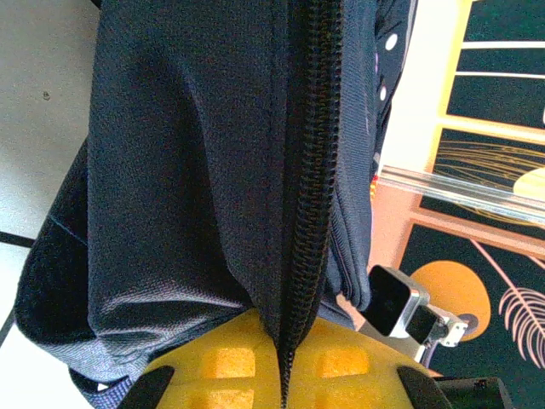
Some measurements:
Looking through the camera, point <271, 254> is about 3 inches away.
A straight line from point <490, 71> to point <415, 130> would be 8 inches long.
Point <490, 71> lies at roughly 18 inches from the camera.
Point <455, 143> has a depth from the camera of 26 inches.
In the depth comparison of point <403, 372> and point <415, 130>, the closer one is point <403, 372>.
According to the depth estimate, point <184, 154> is 4 inches from the camera.
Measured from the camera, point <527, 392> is 26 inches away.
